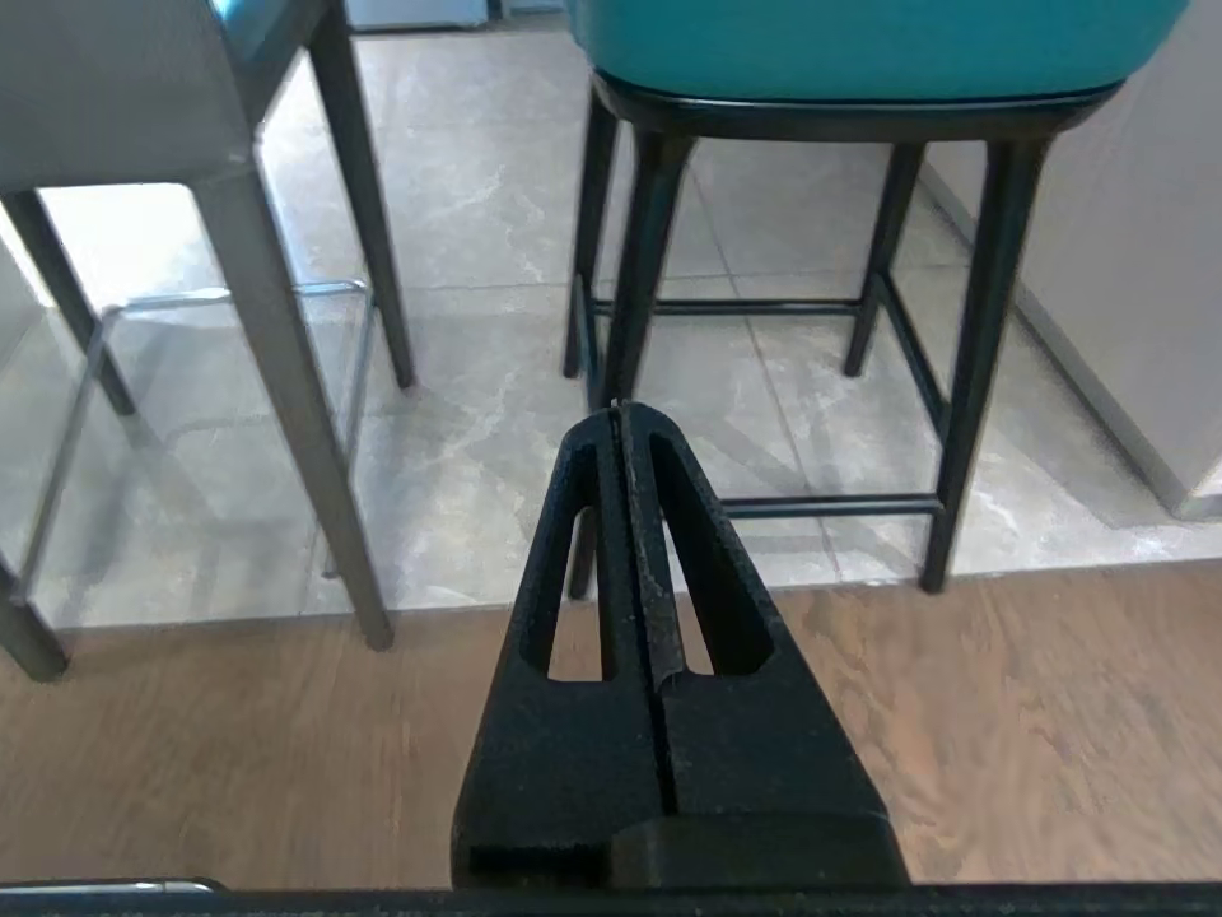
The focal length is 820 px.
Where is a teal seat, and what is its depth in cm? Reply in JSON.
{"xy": [710, 49], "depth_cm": 49.3}
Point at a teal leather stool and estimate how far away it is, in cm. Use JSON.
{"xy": [909, 74], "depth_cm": 49.8}
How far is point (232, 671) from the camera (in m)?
0.866
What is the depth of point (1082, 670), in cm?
84.8
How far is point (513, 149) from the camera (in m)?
1.660
